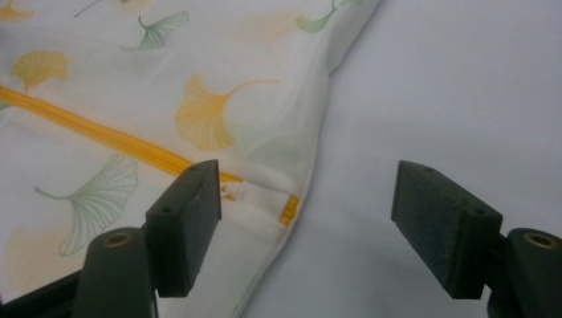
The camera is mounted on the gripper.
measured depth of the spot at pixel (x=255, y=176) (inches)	5.2
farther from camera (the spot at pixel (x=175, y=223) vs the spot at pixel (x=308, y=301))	spot at pixel (x=308, y=301)
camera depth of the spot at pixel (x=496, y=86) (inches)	6.3
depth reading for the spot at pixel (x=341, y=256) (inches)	4.8
